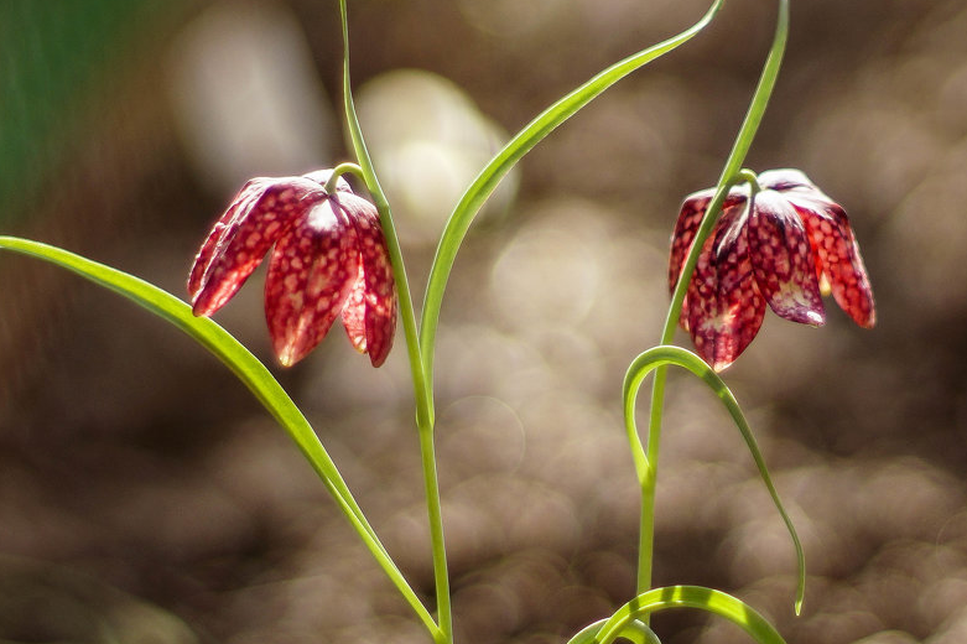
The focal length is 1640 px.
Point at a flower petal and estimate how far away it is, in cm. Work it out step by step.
Position in the image: (310, 280)
Endpoints: (284, 364), (341, 195)
Apparent span = sqrt((341 - 284)^2 + (364 - 195)^2) = 178 px
Real span ≈ 3.4 cm
Distance = focal length * real span / apparent span = 1640 * 3.4 / 178 = 31.3 cm
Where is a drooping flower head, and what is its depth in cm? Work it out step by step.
Position in the image: (303, 264)
Endpoints: (217, 222), (395, 312)
Apparent span = sqrt((395 - 217)^2 + (312 - 222)^2) = 199 px
Real span ≈ 3.9 cm
Distance = focal length * real span / apparent span = 1640 * 3.9 / 199 = 32.1 cm
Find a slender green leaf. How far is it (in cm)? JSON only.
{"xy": [221, 351], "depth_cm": 31.9}
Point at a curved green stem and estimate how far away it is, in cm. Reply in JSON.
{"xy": [664, 339], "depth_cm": 32.9}
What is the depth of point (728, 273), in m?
0.339
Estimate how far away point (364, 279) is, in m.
0.318
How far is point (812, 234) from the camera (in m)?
0.347
